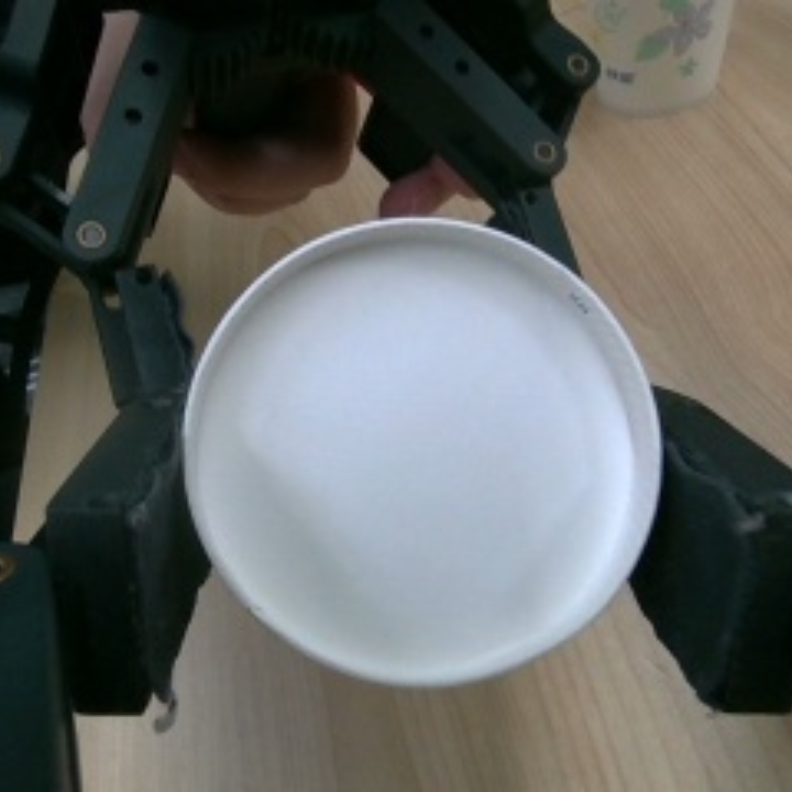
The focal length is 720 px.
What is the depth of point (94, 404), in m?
0.322
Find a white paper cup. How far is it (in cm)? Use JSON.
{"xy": [424, 433], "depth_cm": 7.9}
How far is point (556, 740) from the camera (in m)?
0.186
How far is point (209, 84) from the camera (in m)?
0.148
